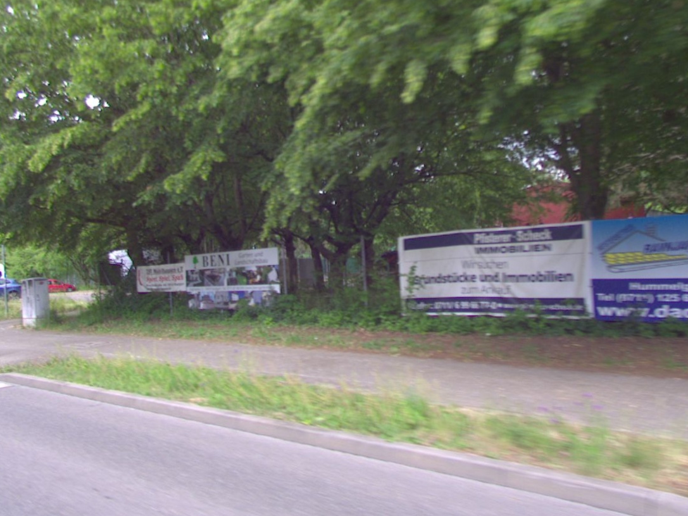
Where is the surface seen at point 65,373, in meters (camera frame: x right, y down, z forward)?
(-4.57, 1.84, 10.30)

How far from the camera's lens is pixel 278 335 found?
14.1 meters

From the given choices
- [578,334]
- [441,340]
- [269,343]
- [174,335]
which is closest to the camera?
[578,334]

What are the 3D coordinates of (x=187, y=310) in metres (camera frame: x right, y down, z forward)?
(-4.42, 1.45, 17.80)

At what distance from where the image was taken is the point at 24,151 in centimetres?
1397

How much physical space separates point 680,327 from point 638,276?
96 cm

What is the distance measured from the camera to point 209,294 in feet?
57.0

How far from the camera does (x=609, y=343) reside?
375 inches

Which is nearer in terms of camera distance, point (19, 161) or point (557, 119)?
point (557, 119)

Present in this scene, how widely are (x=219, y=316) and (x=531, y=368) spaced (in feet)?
34.1

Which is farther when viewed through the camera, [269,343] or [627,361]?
[269,343]

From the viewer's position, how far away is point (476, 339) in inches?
441

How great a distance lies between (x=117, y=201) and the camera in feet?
53.4

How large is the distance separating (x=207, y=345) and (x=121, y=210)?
188 inches

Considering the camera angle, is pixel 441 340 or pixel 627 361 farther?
pixel 441 340

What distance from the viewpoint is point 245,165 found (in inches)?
598

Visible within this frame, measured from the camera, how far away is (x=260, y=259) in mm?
15908

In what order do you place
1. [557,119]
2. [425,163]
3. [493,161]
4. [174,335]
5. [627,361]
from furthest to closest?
[493,161] → [425,163] → [174,335] → [627,361] → [557,119]

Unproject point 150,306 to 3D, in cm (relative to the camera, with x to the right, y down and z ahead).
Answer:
(-607, 148, 1968)

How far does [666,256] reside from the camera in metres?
9.60

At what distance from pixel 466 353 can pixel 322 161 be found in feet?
12.1

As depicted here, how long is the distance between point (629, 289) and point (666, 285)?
0.56 metres

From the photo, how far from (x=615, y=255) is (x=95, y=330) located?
1428 centimetres
